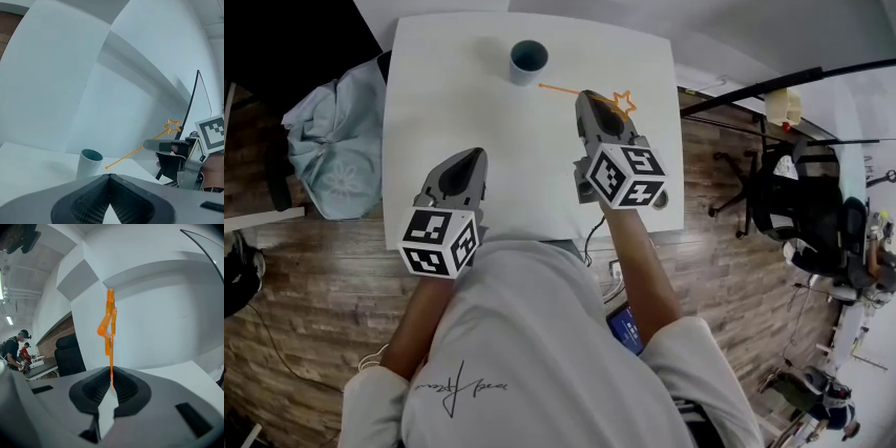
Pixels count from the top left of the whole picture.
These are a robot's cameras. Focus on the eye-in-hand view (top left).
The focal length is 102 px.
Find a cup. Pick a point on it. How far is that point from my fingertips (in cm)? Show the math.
Where the fingertips would meet: at (113, 172), depth: about 11.0 cm
Cup: at (90, 161), depth: about 30.4 cm
Ahead = object depth - fingertip depth = 30.4 - 11.0 = 19.4 cm
Right of the fingertips: about -5.9 cm
Down from the fingertips: about 5.9 cm
Straight-line distance = sqrt(ahead^2 + right^2 + down^2) = sqrt(19.4^2 + (-5.9)^2 + 5.9^2) = 21.1 cm
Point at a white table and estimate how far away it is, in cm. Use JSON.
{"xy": [18, 164], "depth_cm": 27.9}
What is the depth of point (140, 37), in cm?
53.4
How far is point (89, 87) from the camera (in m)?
0.642
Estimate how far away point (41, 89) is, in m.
0.380
